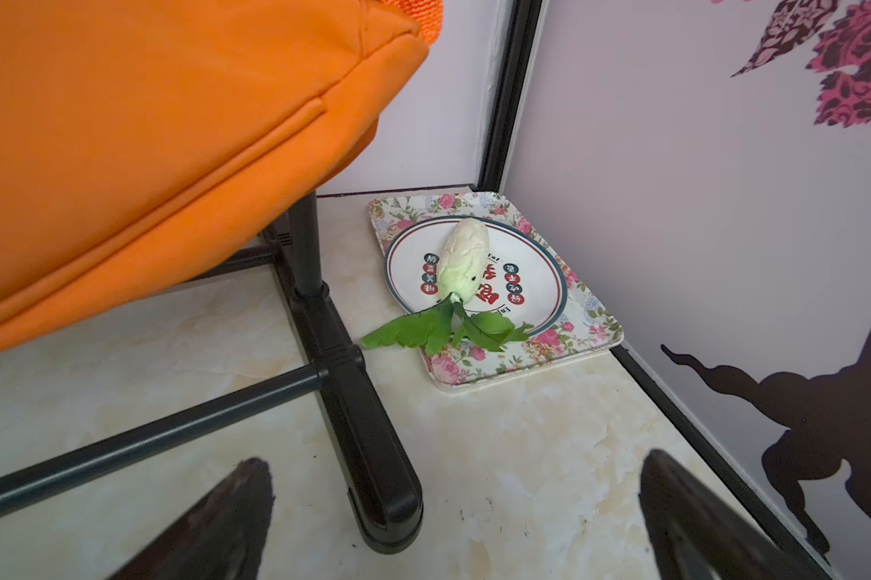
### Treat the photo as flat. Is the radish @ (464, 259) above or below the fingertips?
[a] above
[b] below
a

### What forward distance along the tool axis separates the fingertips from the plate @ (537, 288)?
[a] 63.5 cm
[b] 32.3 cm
b

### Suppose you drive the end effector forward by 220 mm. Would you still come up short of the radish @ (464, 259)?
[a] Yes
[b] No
a

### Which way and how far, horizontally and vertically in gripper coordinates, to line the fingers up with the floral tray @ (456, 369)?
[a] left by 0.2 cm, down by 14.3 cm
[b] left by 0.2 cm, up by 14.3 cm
a

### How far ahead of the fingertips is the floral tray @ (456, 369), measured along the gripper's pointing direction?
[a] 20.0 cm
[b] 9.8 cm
a

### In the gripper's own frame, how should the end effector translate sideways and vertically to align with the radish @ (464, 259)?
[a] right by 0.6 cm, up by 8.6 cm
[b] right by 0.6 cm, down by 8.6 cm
b

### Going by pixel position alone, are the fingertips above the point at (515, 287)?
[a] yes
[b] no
b

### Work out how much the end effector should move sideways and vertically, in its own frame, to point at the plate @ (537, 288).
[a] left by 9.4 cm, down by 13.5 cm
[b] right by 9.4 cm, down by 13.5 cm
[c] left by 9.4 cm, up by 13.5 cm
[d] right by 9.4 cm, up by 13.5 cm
b

